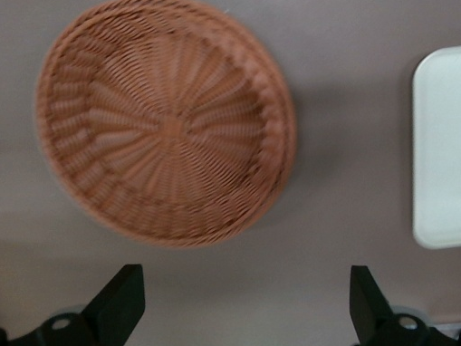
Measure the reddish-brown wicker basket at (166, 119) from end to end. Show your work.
Physical span ~ 28.7 cm
Edge pixels: (71, 24), (261, 215)
Span in the image = sqrt((261 - 71)**2 + (215 - 24)**2) = 269 px
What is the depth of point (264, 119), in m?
0.42
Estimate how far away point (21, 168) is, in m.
0.47
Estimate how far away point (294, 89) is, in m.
0.43
